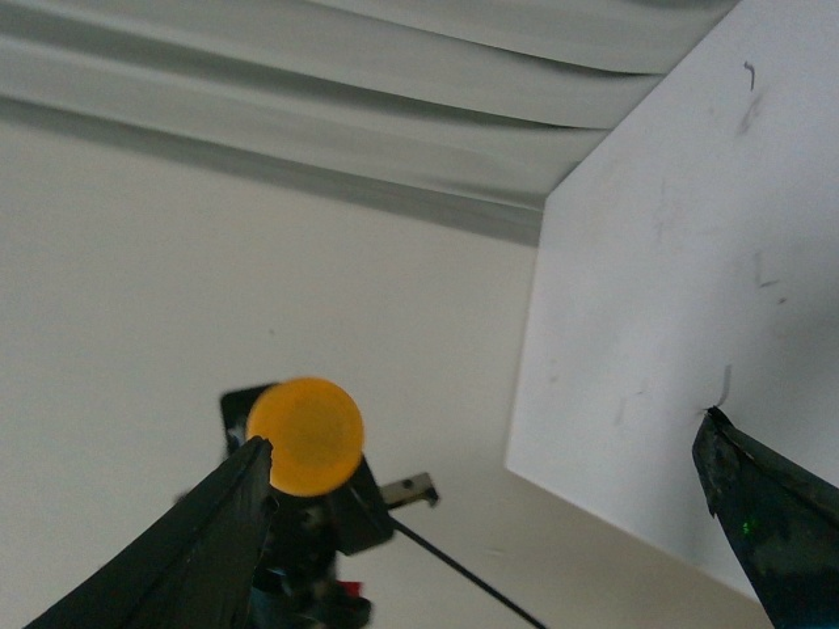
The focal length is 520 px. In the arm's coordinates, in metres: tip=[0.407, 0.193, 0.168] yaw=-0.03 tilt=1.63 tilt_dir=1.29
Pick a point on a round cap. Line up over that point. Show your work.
Round cap: at (306, 437)
Going straight down, the gripper lands: right of the image
Offset right in the image ≈ -0.050 m
Offset up in the image ≈ 0.076 m
Image right, in the arm's axes = (cos(yaw), sin(yaw)) = (cos(-0.03), sin(-0.03)) = (1.000, -0.030)
Image up, in the arm's axes = (-sin(yaw), cos(yaw)) = (0.030, 1.000)
Move = offset right × image right + offset up × image up = -0.050 × (1.000, -0.030) + 0.076 × (0.030, 1.000) = (-0.048, 0.077) m
Target = tip + move = (0.407, 0.193) + (-0.048, 0.077) = (0.359, 0.270) m
Distance to move = √((-0.048)² + 0.077²) = 0.091 m
Already lined up (within 0.02 m)? 0.091 ≥ 0.02, so no
